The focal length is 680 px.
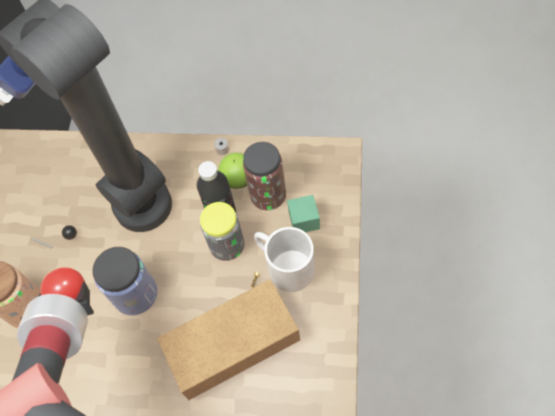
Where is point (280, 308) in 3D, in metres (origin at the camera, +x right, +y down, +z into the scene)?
(0.005, 0.167, 1.138)

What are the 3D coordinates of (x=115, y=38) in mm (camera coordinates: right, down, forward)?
(-652, -684, 2752)

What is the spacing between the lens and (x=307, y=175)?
1.32 metres

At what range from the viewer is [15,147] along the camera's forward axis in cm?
140.2

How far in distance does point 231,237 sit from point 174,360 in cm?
22.6

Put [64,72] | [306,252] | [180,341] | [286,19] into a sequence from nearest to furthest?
[64,72] → [180,341] → [306,252] → [286,19]

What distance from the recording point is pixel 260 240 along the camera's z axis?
3.992 ft

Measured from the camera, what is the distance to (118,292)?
1.12 meters

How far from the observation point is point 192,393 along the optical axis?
1.12 meters

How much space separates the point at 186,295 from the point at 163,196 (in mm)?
196

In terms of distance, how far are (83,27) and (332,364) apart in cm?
66.5

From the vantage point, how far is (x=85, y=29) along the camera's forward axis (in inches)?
34.50

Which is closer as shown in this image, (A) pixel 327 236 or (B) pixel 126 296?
(B) pixel 126 296

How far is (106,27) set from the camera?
2783mm

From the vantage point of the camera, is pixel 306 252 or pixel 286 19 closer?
pixel 306 252

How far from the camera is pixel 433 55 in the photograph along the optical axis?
259.9 cm

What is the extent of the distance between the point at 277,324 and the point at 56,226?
1.603 ft

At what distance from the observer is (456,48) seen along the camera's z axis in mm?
2608

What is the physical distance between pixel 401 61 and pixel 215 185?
1.63m

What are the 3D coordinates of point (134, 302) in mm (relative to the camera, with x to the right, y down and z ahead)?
(-244, 162, 1165)

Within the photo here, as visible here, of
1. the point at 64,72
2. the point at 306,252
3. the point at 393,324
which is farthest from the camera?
the point at 393,324

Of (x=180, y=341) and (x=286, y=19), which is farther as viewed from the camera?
(x=286, y=19)

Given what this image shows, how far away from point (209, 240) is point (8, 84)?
432 millimetres
